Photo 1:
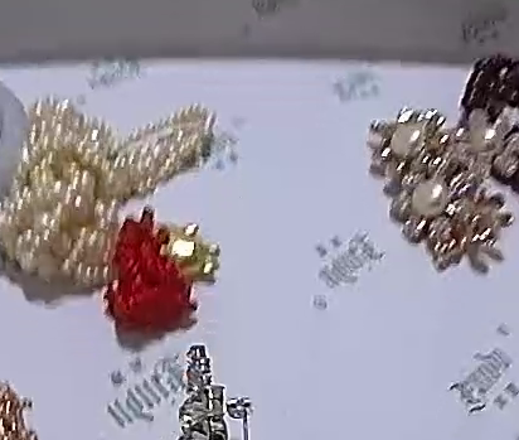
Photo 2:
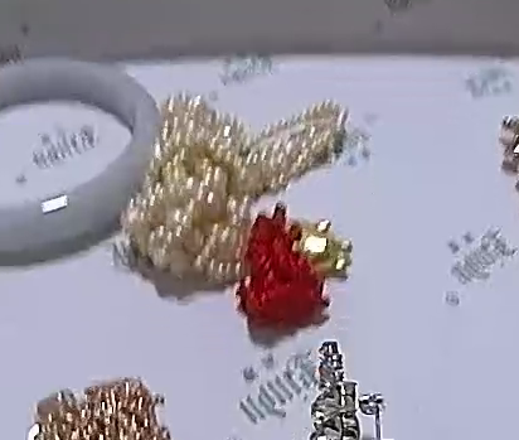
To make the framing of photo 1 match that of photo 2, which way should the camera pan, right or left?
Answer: Left.
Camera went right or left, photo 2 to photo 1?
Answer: Right.
